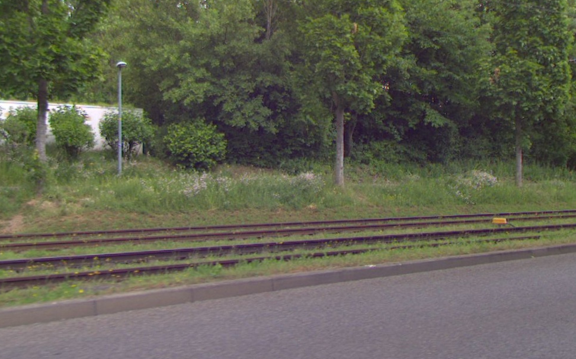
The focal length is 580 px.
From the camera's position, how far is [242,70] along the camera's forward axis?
22789mm

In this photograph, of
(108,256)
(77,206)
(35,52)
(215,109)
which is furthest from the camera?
(215,109)

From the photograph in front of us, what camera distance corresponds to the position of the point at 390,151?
28353mm

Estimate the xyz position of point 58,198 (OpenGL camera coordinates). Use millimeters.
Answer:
(-5760, -460, -14401)

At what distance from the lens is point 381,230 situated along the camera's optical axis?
12.9 meters

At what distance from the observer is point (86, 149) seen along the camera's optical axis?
2128cm

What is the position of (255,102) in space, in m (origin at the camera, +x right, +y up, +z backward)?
(-1.28, 2.86, -22.29)

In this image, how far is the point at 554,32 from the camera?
24901mm

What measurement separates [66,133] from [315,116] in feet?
33.9

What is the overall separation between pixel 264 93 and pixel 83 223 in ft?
38.8

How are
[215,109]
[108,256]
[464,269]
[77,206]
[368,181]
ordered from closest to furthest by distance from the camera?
[464,269] → [108,256] → [77,206] → [368,181] → [215,109]

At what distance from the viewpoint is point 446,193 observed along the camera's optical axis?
22.1m

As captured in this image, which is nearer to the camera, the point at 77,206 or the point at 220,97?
the point at 77,206

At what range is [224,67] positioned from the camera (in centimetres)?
2387

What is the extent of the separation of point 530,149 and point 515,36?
43.7ft

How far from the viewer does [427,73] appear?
87.9 ft

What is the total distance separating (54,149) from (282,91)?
10.2m

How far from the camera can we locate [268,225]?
45.2 ft

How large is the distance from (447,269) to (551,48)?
20203 millimetres

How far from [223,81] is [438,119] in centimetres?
1046

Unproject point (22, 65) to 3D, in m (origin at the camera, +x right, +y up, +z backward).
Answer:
(-6.20, 2.56, -13.26)

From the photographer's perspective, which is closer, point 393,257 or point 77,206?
point 393,257
